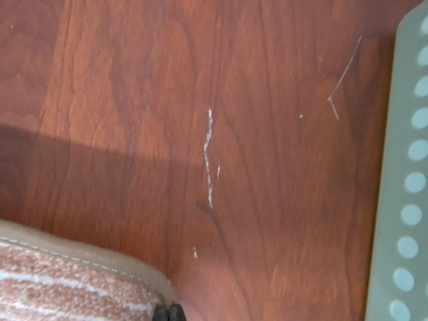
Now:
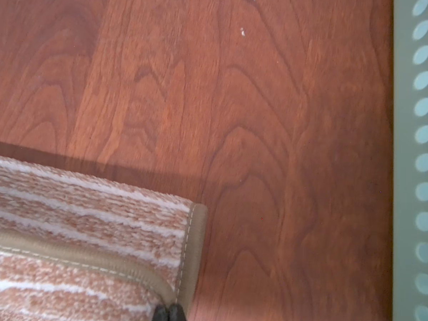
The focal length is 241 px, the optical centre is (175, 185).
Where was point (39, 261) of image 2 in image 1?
moved
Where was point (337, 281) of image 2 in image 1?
out of view
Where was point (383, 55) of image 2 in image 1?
[355, 292]
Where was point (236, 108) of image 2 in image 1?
out of view
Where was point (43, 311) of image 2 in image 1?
moved
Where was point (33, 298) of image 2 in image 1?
moved
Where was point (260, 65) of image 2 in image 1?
[210, 298]
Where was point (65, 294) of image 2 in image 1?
moved
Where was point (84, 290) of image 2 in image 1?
moved
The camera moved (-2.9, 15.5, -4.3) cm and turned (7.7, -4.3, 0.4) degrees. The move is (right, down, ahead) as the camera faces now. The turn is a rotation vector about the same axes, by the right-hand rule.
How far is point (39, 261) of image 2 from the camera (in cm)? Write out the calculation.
In image 1: it moved, so can't triangulate
Depth by eye ≈ 10.8 cm
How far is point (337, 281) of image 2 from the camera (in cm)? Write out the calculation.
In image 1: out of view, so can't triangulate
Depth by eye ≈ 14.4 cm
